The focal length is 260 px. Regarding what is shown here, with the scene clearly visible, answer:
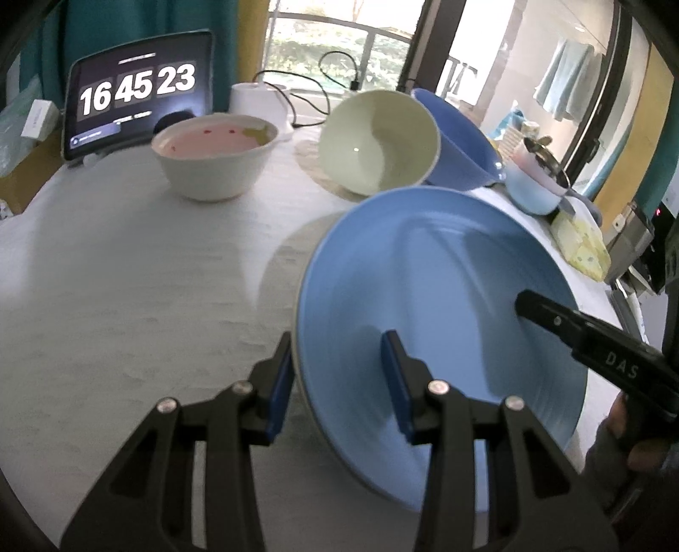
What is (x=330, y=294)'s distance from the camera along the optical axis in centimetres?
12.6

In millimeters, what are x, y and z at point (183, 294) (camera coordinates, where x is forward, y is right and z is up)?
(146, -100, -13)

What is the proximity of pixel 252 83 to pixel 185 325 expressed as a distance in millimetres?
362

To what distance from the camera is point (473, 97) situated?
1.620 meters

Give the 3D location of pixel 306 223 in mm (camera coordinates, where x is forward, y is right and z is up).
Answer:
(217, -27, 43)

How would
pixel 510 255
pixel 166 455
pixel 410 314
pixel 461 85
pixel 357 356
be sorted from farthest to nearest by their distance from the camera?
pixel 461 85 > pixel 510 255 > pixel 410 314 > pixel 357 356 > pixel 166 455

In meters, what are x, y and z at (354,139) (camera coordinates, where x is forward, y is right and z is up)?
(0.270, 0.019, 0.154)

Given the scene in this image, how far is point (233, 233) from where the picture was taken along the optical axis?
192 mm

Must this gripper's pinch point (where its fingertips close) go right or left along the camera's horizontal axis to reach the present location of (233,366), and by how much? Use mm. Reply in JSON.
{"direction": "left", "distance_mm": 57}

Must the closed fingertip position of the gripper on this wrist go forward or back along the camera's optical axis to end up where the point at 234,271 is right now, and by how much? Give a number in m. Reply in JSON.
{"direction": "forward", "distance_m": 0.039}

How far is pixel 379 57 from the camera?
56.35 inches

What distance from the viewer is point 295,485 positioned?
9.3cm

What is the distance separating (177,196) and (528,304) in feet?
0.988

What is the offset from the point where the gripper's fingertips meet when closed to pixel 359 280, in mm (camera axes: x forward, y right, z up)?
(9, 12, 32)

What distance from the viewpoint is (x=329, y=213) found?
0.234 meters

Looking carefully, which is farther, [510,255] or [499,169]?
[499,169]

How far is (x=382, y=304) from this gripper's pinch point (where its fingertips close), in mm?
32

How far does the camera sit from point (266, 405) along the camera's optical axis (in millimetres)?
73

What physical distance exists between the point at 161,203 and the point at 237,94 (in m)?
0.214

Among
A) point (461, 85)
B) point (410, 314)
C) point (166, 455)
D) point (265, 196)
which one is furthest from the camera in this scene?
point (461, 85)

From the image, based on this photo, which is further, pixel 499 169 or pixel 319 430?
pixel 499 169

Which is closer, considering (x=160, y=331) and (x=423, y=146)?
(x=160, y=331)

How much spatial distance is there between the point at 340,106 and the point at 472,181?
17.0cm

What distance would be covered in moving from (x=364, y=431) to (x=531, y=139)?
50.9cm

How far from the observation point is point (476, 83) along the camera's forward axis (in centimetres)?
153.6

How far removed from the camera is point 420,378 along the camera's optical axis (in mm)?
86

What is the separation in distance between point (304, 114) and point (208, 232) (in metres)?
0.329
